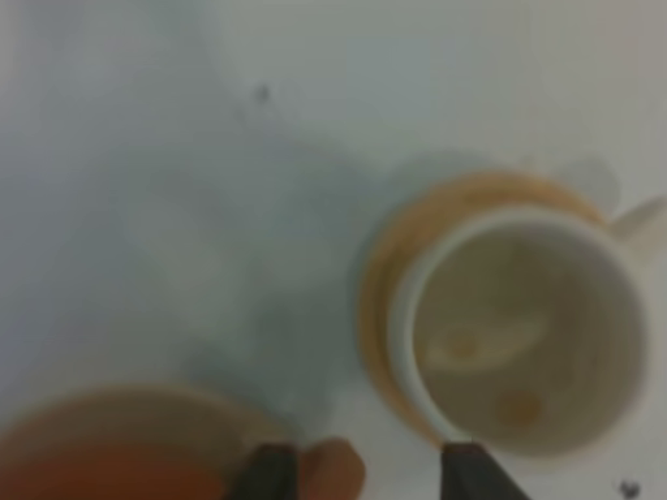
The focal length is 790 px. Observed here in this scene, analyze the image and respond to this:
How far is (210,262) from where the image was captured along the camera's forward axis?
0.686 ft

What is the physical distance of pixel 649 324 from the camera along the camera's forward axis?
0.204m

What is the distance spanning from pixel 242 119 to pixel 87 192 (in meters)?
0.045

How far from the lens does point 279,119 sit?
0.208 meters

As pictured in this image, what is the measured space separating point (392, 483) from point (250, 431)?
0.040 metres

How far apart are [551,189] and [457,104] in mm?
33

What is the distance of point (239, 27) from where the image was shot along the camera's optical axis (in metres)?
0.209

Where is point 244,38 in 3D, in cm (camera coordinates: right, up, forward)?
(-2.3, 5.5, 20.9)

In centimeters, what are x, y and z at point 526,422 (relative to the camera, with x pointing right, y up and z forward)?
(5.0, -4.5, 20.5)

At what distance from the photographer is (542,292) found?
0.674 ft

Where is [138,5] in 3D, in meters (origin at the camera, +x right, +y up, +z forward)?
(-0.051, 0.064, 0.210)

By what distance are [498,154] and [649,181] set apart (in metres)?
0.039

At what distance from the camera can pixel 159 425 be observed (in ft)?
0.676

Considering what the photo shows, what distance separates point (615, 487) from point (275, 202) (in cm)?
11.6

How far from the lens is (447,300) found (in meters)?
0.206

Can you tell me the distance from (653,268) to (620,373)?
1.11 inches

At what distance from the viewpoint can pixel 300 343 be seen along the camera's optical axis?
0.208 m

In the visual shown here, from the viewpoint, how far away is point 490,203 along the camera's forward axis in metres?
0.206
